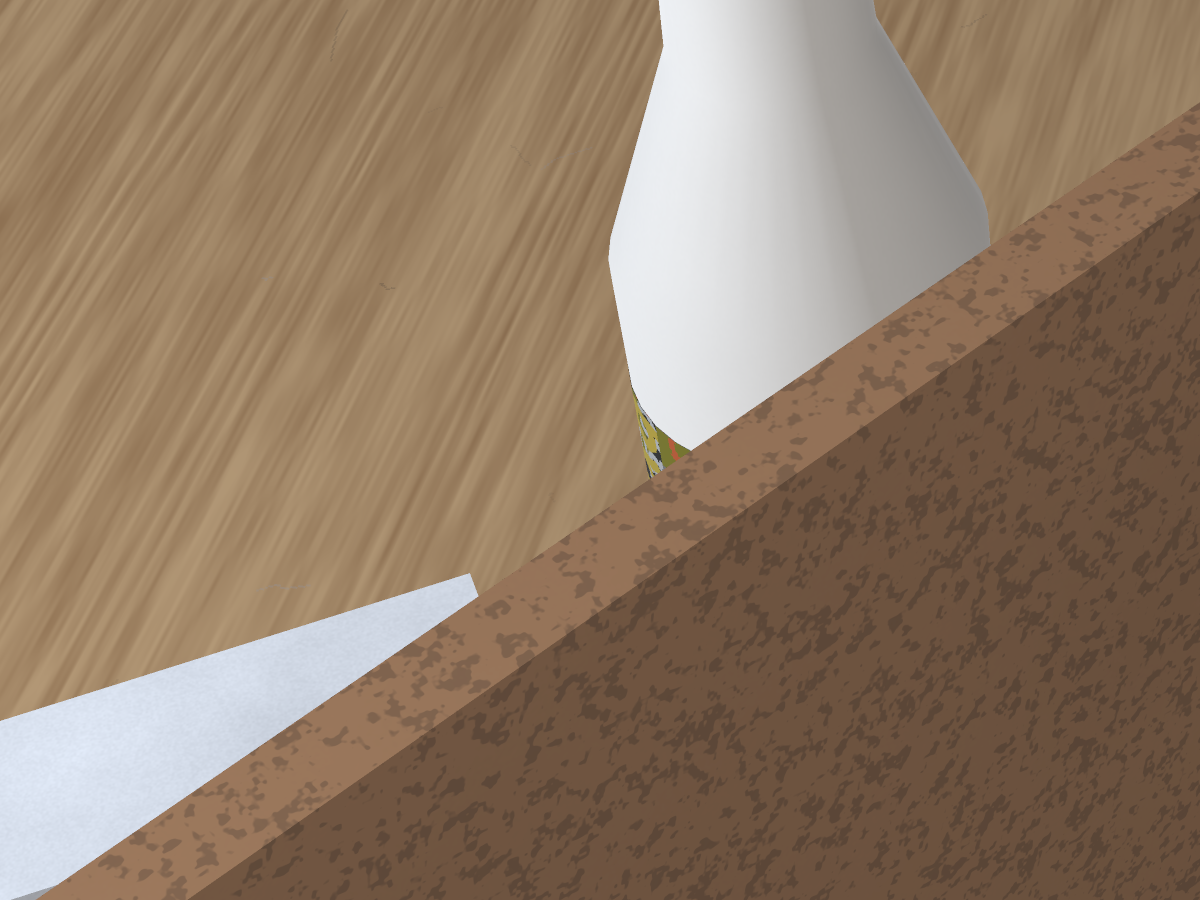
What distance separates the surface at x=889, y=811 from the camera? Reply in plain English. Estimated at 16.0 inches.
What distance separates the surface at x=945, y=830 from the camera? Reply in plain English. Estimated at 16.5 inches.
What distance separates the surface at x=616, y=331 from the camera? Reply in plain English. Estimated at 28.0 inches.
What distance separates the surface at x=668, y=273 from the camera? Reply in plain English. Estimated at 19.5 inches.
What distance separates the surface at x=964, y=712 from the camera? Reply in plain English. Estimated at 16.0 inches.
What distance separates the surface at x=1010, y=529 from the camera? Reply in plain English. Estimated at 15.5 inches.
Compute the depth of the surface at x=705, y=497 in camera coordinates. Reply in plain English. Estimated at 14.1 inches.
